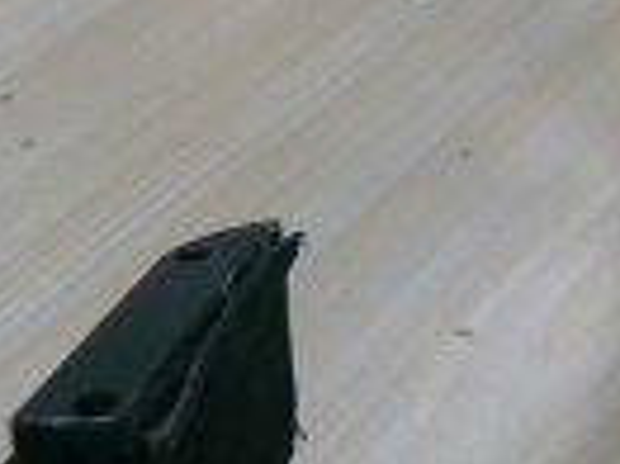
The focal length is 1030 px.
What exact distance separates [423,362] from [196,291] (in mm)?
88

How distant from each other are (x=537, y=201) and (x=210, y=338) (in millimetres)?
115

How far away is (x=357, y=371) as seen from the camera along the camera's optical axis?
6.73 inches

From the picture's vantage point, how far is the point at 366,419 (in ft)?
0.54

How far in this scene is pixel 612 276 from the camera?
17.3cm

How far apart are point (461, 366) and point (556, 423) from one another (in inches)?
0.72

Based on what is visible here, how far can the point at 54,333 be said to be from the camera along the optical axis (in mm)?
186

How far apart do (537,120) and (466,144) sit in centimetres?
1.5

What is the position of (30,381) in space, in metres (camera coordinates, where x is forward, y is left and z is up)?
(0.181, 0.044, -0.024)

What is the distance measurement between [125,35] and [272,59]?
0.03m

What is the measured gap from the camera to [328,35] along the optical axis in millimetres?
219

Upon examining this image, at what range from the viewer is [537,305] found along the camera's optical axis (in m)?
0.17

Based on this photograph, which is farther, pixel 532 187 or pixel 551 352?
pixel 532 187

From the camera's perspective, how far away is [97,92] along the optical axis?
218mm

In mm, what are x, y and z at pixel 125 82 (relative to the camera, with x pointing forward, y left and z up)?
(219, 36, 30)

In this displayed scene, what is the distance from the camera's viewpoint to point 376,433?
164 millimetres

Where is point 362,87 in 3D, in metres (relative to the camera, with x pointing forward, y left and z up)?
(0.208, -0.011, 0.029)

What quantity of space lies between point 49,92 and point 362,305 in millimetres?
84

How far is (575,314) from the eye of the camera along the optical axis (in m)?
0.17
